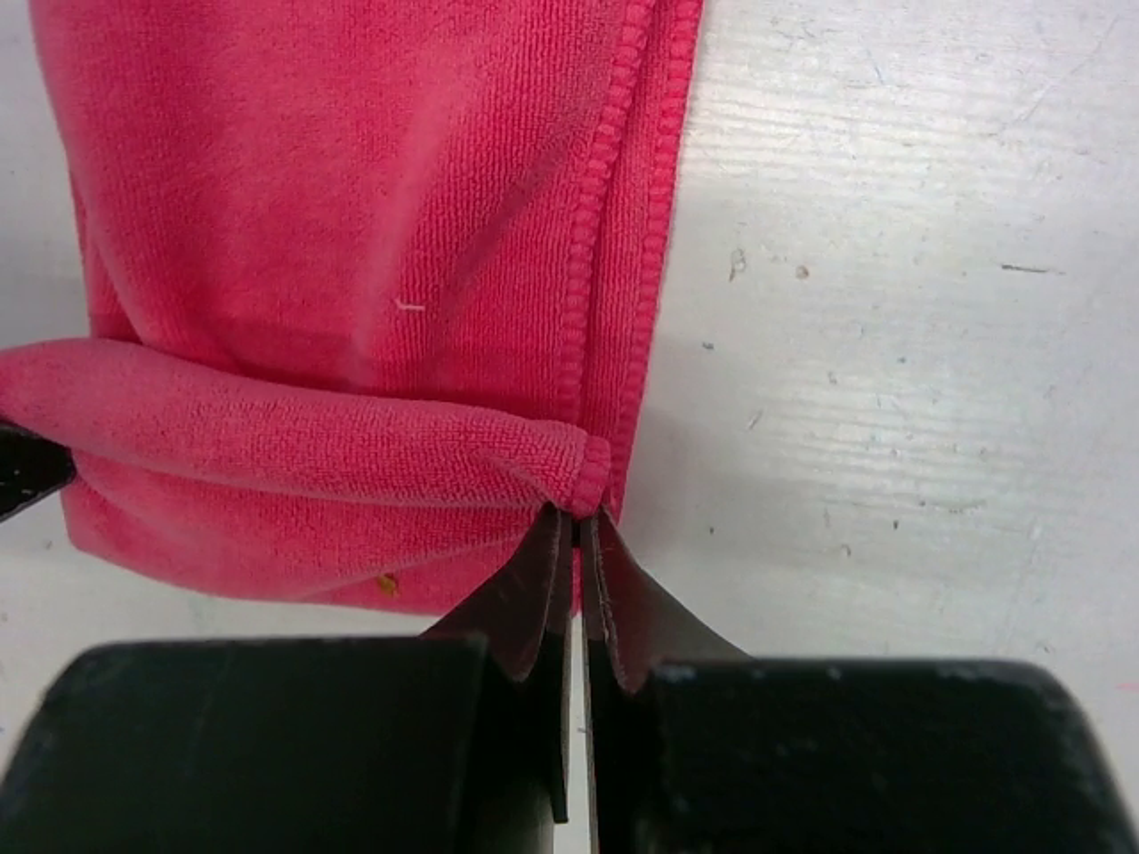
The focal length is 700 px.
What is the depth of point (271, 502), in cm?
16.7
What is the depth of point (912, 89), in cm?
14.7
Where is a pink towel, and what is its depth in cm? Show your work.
Location: (374, 221)
Endpoints: (84, 267), (654, 314)
Span in the image = √((654 − 84)² + (314 − 267)²) = 572 px
Physical span ≈ 14.3 cm
Distance from the camera = focal length × physical span / span in the image = 700 × 14.3 / 572 = 17.5 cm
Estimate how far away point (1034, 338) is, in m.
0.16
